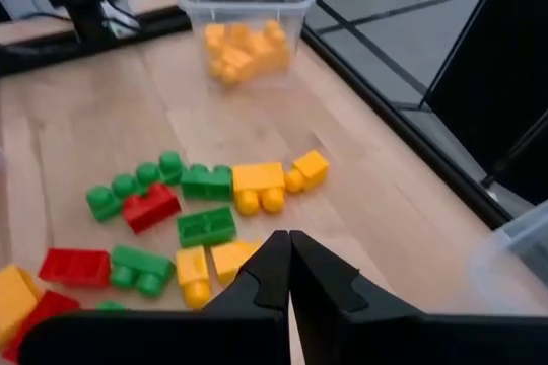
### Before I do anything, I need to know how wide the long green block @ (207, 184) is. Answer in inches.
About 1.6 inches.

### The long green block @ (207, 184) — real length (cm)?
About 6.2 centimeters.

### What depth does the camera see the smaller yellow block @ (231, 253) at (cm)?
About 35.1 centimeters.

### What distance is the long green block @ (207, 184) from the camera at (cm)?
About 40.2 centimeters.

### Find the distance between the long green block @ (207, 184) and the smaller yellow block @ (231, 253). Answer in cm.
About 9.7 centimeters.

